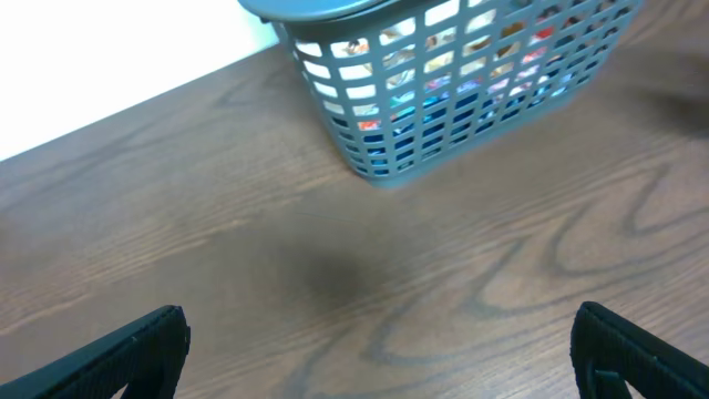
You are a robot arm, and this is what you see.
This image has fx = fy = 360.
In camera coordinates, pixel column 547, row 334 has a depth of 34.9 cm.
In camera coordinates, pixel column 542, row 162 has a depth of 45.0 cm.
In camera coordinates, pixel column 448, row 73 has a depth of 32.6 cm.
In camera coordinates, pixel column 480, row 113 has a depth of 39.4 cm.
In camera coordinates, pixel column 146, row 26 has a depth of 57.1 cm.
In camera coordinates, pixel column 588, row 105 has a depth of 48.3 cm.
In this image, the depth of pixel column 520, row 382 is roughly 33.2 cm.
